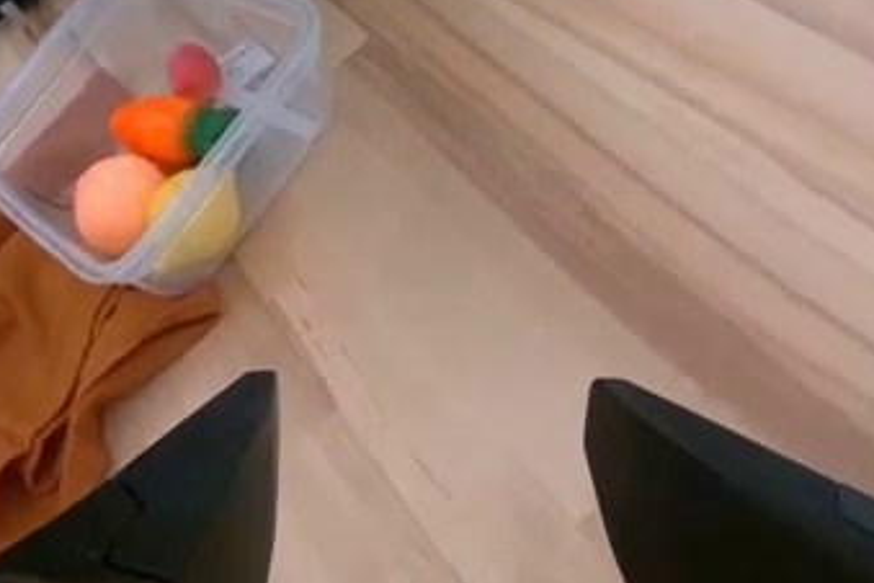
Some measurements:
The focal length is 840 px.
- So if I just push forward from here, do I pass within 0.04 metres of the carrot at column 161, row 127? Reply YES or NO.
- NO
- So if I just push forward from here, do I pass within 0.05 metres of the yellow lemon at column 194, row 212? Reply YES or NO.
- NO
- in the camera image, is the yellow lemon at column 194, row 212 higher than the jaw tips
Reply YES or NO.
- YES
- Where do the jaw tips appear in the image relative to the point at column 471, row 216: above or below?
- below
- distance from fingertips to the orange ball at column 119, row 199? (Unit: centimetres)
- 34.3 centimetres
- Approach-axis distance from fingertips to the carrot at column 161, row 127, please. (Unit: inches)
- 13.6 inches
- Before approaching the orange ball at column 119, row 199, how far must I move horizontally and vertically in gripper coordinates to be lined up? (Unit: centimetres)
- left: 12.3 centimetres, then down: 6.0 centimetres
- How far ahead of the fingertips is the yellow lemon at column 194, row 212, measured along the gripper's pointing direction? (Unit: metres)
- 0.271 metres
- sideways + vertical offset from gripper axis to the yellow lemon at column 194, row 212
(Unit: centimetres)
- left: 7.7 centimetres, then down: 5.4 centimetres
